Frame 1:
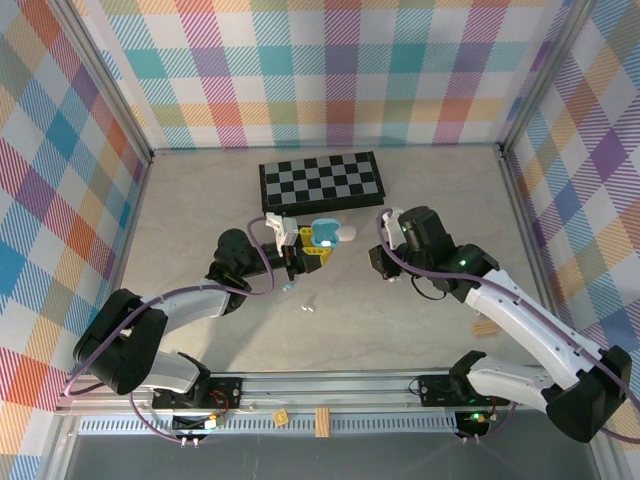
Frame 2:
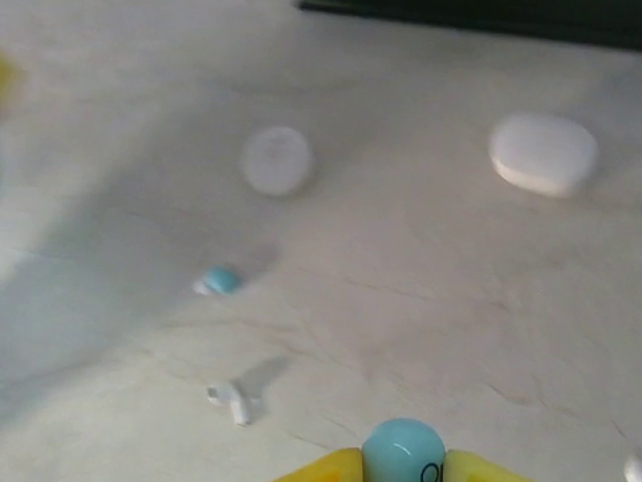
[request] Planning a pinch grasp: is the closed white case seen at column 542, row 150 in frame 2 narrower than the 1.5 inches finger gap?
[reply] No
